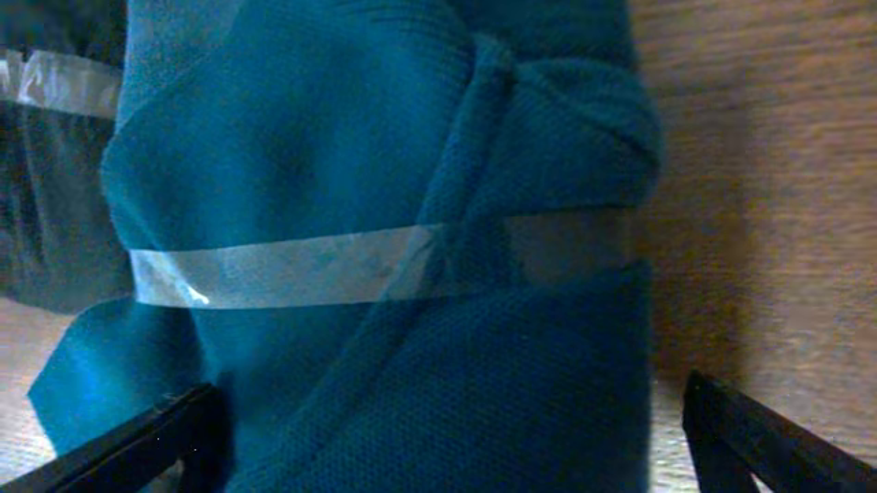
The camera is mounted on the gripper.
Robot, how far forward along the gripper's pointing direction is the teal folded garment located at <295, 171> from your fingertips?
1.7 cm
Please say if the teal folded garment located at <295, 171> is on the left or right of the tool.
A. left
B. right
A
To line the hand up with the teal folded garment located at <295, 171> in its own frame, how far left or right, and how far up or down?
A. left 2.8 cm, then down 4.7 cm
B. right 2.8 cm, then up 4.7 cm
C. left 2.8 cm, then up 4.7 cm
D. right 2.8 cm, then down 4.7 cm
C
